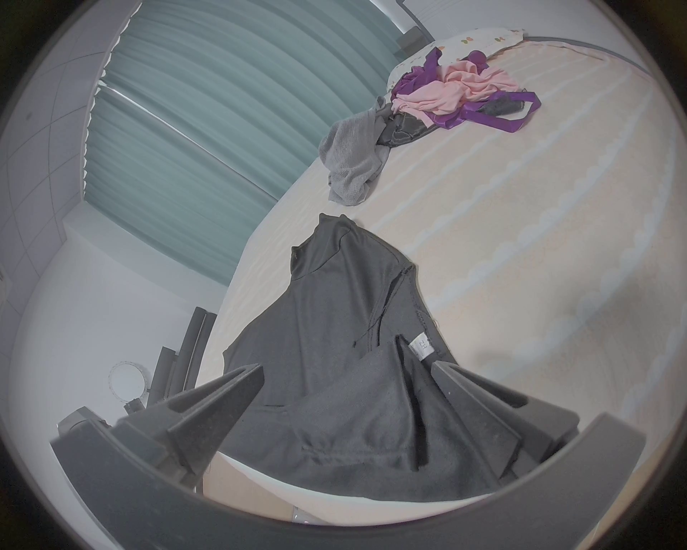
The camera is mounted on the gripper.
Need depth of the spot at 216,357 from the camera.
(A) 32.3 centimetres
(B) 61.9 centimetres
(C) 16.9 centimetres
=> (B)
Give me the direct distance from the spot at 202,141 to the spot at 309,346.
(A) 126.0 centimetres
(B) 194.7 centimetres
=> (B)
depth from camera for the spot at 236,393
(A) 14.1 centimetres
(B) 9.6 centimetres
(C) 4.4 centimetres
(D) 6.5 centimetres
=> (D)
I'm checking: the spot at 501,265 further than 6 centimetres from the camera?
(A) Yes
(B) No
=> (A)
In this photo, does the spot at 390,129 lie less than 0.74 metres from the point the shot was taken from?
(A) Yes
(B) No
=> (A)
